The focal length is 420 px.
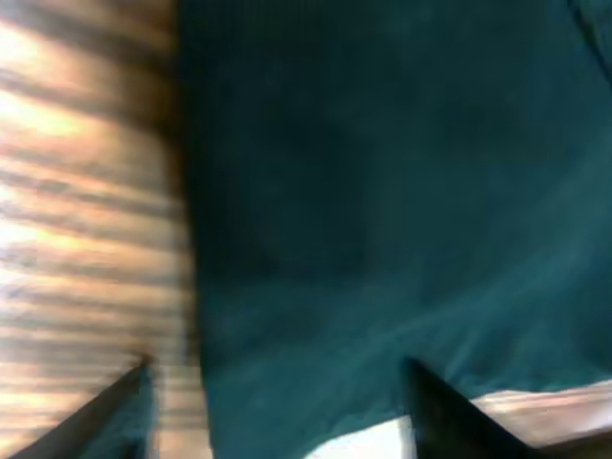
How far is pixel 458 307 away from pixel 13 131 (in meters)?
0.111

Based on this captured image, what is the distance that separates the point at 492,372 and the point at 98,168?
0.498 ft

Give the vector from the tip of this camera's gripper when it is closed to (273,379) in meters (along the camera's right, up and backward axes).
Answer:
(-0.002, -0.005, -0.013)

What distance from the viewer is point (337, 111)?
6.4cm

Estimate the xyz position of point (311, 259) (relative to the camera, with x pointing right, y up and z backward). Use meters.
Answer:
(0.001, -0.006, -0.084)

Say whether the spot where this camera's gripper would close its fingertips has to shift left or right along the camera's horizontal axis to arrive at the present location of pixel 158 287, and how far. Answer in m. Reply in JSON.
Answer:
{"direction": "left", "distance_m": 0.022}

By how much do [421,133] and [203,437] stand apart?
11.4 centimetres

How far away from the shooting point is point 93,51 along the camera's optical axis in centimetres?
4.9

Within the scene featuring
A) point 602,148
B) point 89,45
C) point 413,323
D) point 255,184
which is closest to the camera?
point 89,45

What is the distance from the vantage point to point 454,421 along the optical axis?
66mm

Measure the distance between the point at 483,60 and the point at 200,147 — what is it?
0.151ft

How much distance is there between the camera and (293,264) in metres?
0.083

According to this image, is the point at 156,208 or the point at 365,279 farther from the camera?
the point at 365,279

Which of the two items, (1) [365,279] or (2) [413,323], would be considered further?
(2) [413,323]

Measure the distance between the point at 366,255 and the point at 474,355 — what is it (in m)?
0.083

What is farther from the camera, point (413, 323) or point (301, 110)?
point (413, 323)

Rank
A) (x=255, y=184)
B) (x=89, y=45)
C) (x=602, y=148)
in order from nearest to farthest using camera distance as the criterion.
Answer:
1. (x=89, y=45)
2. (x=255, y=184)
3. (x=602, y=148)

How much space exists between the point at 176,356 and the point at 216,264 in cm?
3.3

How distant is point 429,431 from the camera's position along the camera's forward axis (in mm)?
75

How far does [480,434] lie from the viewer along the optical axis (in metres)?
0.062

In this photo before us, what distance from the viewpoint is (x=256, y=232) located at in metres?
0.075

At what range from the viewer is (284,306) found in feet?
0.298

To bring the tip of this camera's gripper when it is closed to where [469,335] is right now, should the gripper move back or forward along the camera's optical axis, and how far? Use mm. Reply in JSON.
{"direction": "forward", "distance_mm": 41}

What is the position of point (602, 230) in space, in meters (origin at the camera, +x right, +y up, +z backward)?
(0.082, 0.000, -0.119)

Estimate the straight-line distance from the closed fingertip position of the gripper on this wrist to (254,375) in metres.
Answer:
0.012

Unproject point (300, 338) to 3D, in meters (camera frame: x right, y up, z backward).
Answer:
(-0.002, -0.026, -0.100)

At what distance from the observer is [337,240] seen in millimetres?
83
